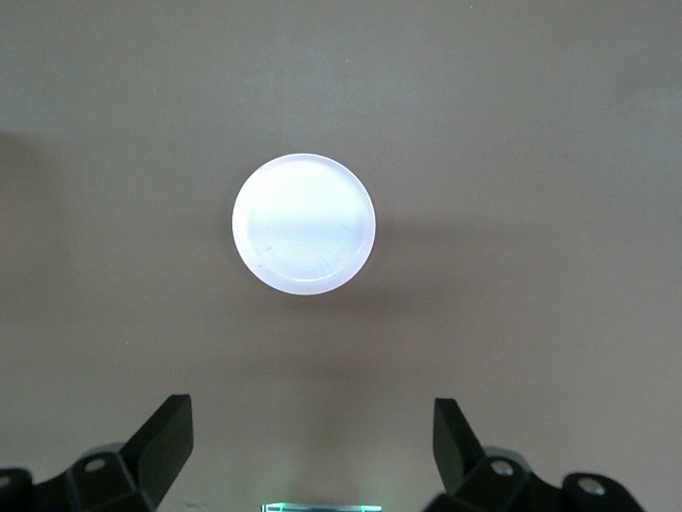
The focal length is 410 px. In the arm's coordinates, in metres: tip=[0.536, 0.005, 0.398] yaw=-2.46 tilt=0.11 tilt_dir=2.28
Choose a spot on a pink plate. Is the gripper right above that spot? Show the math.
Pink plate: at (303, 224)
Going straight down, the gripper lands at: (331, 237)
Gap right in the picture: about -0.037 m
Gap up in the picture: about 0.017 m
Picture right, in the arm's axes = (cos(yaw), sin(yaw)) = (cos(-2.46), sin(-2.46)) = (-0.777, -0.630)
Picture up, in the arm's axes = (-sin(yaw), cos(yaw)) = (0.630, -0.777)
Move = gap right * picture right + gap up * picture up = -0.037 * (-0.777, -0.630) + 0.017 * (0.630, -0.777) = (0.039, 0.010) m
New position = tip + move = (0.536, 0.005) + (0.039, 0.010) = (0.575, 0.015) m
Distance to move = sqrt(0.039^2 + 0.010^2) = 0.040 m
Lined up (within 0.02 m)? 0.040 >= 0.02, so no
